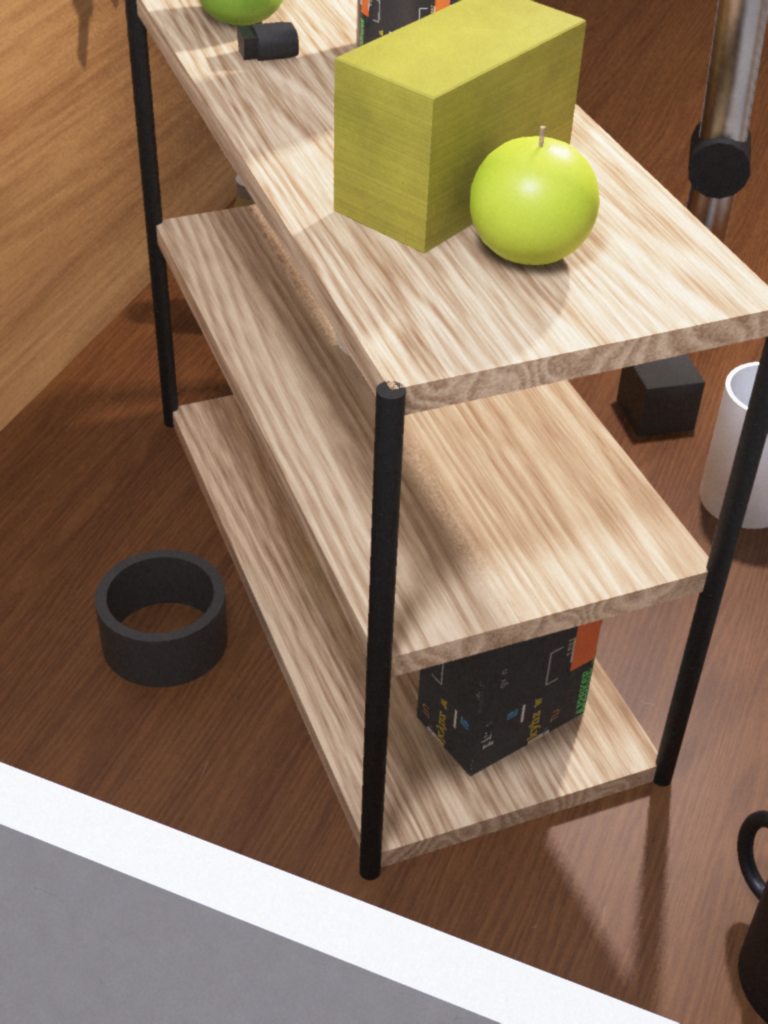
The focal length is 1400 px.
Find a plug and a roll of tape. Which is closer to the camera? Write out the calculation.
Plug: pixel (268, 41), depth: about 87.0 cm
Roll of tape: pixel (157, 587), depth: about 104.5 cm
Compare the depths: 87.0 < 104.5
Closer: plug
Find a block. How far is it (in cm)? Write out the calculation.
Location: (661, 395)
Endpoints: (618, 402), (703, 389)
Apparent size = sqrt((703 - 618)^2 + (402 - 389)^2) = 86 px
True size: about 7.8 cm
Distance from the camera = focal length * true size / apparent size = 1400 * 7.8 / 86 = 127.0 cm
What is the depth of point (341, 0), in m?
0.957
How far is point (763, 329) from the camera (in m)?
0.698
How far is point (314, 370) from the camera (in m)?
0.948
